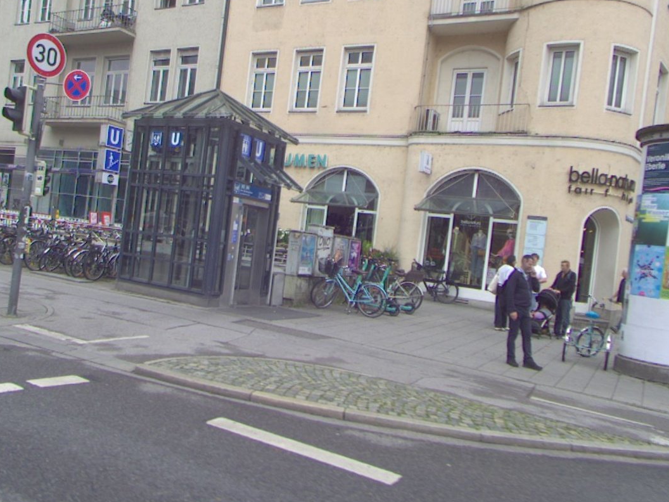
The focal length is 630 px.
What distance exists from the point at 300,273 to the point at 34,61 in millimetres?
7181

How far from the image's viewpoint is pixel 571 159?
18.4m

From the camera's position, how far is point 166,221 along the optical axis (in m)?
13.8

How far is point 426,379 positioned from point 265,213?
20.6 ft

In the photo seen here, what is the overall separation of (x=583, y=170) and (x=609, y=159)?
0.79 metres

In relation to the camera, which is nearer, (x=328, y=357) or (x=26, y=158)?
(x=328, y=357)

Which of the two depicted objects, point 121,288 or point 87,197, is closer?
point 121,288

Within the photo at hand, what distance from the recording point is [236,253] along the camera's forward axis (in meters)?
12.2

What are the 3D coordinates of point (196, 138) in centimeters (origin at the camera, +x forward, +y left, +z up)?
(1433, 322, 252)

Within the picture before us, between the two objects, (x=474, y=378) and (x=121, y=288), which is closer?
(x=474, y=378)

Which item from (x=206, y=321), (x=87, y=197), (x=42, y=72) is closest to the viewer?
(x=42, y=72)

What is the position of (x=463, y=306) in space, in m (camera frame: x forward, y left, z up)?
(18.81, -3.72, -1.56)

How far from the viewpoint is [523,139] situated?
18.9 meters

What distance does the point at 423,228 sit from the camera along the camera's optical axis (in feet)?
66.2

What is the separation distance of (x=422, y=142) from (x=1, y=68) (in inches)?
919

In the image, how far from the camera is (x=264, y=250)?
1318 centimetres

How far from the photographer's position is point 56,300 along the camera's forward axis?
10.0 metres

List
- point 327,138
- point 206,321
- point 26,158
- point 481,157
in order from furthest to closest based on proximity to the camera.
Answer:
point 26,158
point 327,138
point 481,157
point 206,321

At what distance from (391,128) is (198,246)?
36.8ft

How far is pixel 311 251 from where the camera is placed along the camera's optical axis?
14.1 m

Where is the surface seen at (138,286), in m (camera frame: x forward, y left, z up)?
(12.39, 3.99, -0.70)

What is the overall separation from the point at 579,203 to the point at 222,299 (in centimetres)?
1124

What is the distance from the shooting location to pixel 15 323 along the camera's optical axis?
799cm
